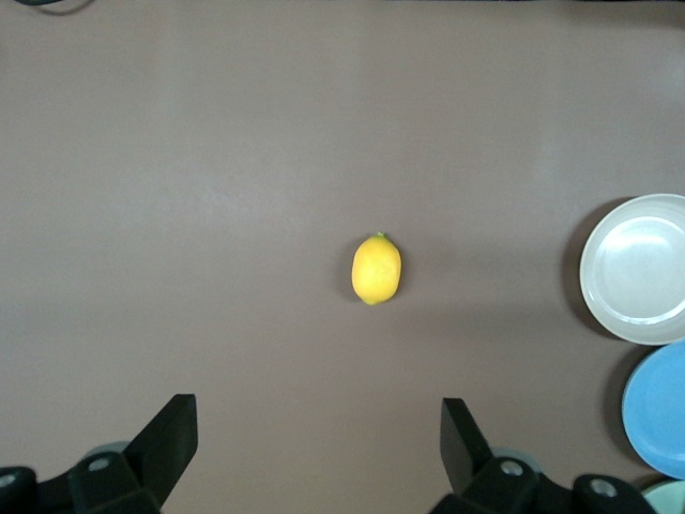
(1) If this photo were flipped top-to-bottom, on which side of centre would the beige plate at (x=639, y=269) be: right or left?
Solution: Right
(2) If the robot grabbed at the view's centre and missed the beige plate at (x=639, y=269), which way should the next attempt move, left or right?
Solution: Right
